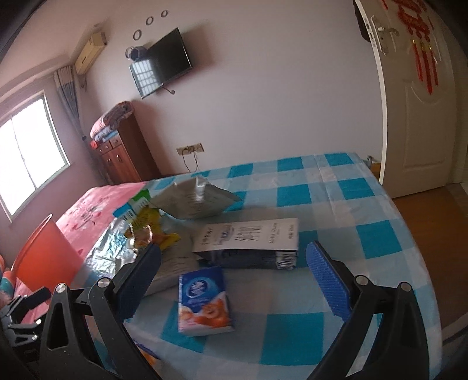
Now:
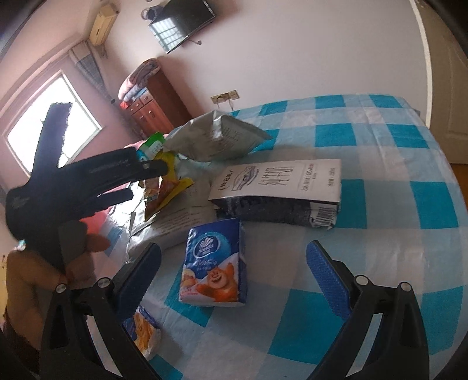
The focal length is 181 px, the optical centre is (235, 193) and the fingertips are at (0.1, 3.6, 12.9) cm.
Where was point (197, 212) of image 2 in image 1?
[183, 262]
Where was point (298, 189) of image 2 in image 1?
[266, 242]
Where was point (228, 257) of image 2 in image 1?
[218, 295]
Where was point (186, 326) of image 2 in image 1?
[185, 355]
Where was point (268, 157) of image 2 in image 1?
[239, 217]
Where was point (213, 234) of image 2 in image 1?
[202, 278]
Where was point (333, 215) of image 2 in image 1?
[294, 259]
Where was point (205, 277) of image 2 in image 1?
[200, 311]
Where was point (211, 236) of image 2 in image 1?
[201, 280]
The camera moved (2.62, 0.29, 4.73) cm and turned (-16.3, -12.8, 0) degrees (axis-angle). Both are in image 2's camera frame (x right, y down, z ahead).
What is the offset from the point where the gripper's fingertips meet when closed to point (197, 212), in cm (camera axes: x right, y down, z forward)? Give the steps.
Same point in image 1: (183, 262)
Lens distortion: too large to triangulate
Depth ≈ 19.7 cm
Right of the camera ≈ -4.3 cm
Down from the camera ≈ 2.1 cm
From the fingertips = (right, down, depth) - fingertips = (-4.3, 2.1, 19.7) - (0.1, 3.6, 12.9) = (-4.4, -1.5, 6.8) cm
Would the fingertips close on that exact spot? no
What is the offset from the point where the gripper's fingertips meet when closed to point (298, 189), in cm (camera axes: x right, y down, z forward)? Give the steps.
Same point in image 1: (266, 242)
Lens distortion: too large to triangulate
Depth ≈ 13.6 cm
Right of the camera ≈ 4.9 cm
Down from the camera ≈ -0.3 cm
From the fingertips = (right, down, depth) - fingertips = (4.9, -0.3, 13.6) - (0.1, 3.6, 12.9) = (4.8, -3.9, 0.7) cm
Would the fingertips close on that exact spot? no
